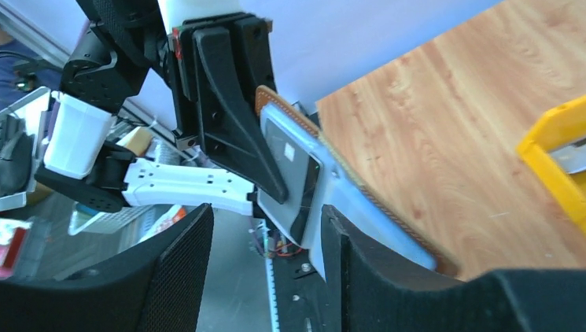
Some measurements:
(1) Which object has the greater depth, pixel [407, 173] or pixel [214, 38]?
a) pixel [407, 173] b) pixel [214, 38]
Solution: a
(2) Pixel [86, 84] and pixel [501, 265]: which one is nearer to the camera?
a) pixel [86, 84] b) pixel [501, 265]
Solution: a
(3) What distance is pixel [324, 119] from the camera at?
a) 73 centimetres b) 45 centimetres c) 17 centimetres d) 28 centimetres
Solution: a
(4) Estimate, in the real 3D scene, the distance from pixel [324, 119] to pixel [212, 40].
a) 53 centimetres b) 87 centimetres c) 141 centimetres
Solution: a
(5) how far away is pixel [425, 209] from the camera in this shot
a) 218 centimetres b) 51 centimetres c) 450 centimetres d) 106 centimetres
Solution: b
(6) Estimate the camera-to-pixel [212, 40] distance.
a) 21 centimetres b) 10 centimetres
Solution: a
